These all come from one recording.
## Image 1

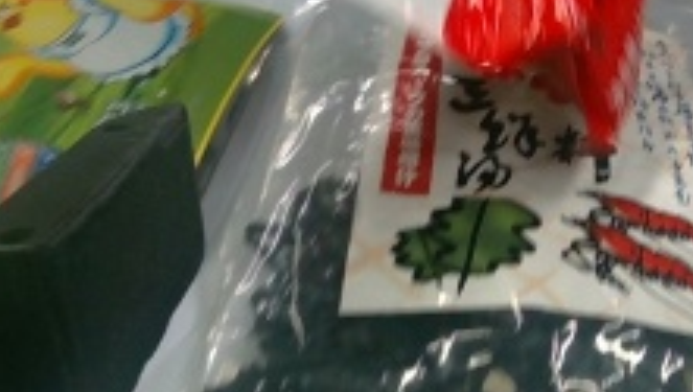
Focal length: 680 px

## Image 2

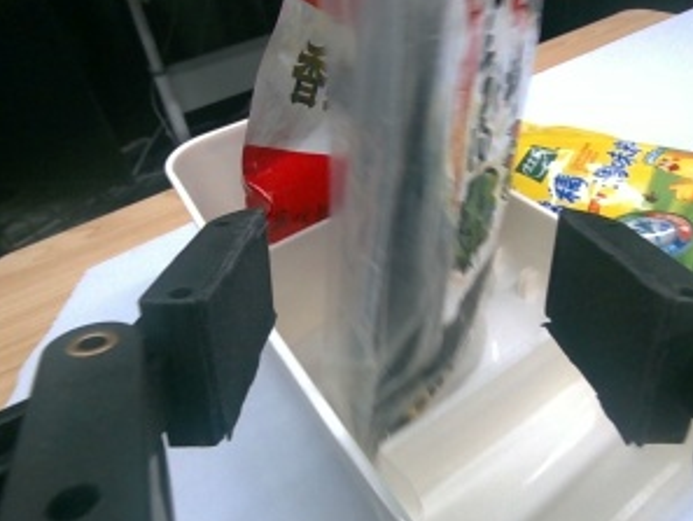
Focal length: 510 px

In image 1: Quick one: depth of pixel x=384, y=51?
Roughly 21.5 centimeters.
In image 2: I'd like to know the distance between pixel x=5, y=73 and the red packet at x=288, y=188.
Roughly 152.9 centimeters.
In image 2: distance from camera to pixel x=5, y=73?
Roughly 139.4 centimeters.
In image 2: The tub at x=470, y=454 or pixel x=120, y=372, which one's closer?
Pixel x=120, y=372.
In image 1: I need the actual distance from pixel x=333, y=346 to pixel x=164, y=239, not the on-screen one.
Roughly 7.1 centimeters.
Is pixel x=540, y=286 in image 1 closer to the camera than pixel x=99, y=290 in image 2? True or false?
True.
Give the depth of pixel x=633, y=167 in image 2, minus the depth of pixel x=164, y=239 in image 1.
21.6 centimeters.
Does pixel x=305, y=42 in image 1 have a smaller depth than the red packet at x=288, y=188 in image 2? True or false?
False.
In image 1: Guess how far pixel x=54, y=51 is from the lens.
Roughly 22.5 centimeters.
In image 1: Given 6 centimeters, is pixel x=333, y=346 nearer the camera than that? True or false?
False.
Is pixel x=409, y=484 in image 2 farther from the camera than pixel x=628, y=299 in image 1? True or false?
True.
